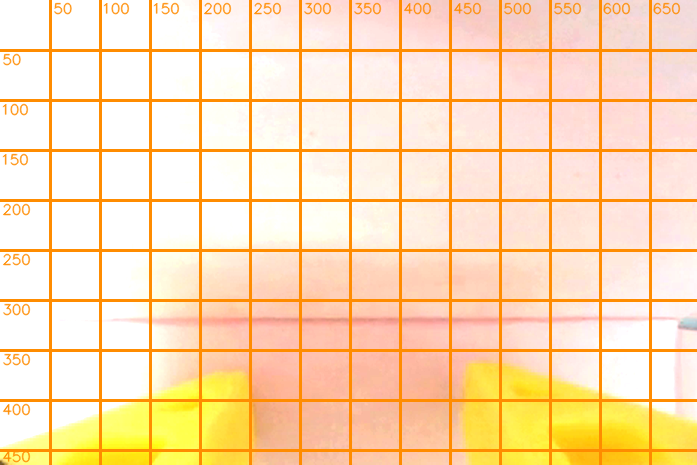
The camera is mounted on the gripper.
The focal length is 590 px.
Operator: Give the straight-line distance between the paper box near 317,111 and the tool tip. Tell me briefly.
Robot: Approximately 2.1 inches.
